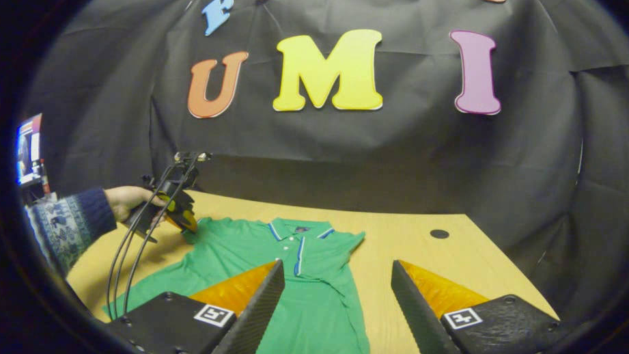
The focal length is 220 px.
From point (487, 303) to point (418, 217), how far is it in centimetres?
61.3

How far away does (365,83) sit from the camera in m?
0.568

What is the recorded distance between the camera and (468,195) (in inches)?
22.15

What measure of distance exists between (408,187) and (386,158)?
12.2 cm

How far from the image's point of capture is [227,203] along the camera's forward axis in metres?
0.743

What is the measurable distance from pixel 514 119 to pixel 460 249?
0.464m

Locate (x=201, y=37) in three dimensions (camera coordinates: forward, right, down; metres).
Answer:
(0.718, -0.565, -0.718)

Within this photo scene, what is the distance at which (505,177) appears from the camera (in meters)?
0.478

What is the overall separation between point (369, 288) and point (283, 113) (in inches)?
23.31

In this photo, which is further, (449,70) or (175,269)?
(449,70)

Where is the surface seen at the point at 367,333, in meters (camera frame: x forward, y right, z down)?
(0.237, 0.067, 0.264)

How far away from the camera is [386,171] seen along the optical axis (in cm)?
61.9

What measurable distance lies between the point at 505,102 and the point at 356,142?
0.491 metres

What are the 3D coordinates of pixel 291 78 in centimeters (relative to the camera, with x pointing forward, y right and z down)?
(63.4, -8.3, -35.5)

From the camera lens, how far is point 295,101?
0.645 m

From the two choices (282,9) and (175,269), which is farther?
(282,9)

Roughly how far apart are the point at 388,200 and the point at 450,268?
1.088 ft

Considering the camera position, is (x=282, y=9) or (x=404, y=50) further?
(x=282, y=9)

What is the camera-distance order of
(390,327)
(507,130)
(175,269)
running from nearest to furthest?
(390,327)
(175,269)
(507,130)

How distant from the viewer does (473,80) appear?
439 mm

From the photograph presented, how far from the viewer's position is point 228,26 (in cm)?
67.1

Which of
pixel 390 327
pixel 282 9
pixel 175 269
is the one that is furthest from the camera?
pixel 282 9

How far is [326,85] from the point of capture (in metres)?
0.605
